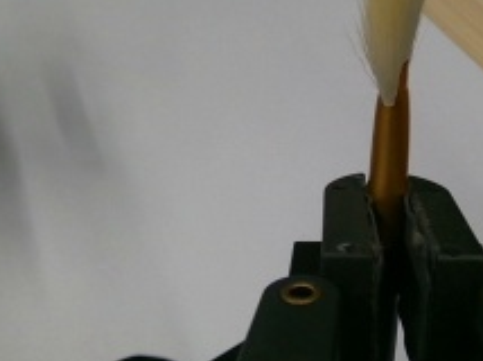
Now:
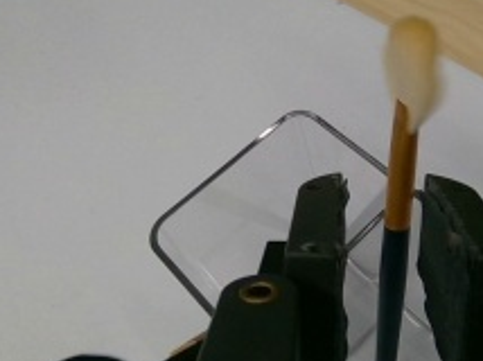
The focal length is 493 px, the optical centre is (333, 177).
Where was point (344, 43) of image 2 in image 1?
out of view
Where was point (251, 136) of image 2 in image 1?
hidden
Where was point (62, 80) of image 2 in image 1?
[285, 113]
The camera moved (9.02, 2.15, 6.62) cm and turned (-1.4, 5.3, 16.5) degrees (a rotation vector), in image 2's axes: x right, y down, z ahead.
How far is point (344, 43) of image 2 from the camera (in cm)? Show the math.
Match in image 1: out of view, so can't triangulate
Estimated depth ≈ 30.9 cm
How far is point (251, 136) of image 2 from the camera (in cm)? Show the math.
Match in image 1: hidden, so can't triangulate
Estimated depth ≈ 27.8 cm
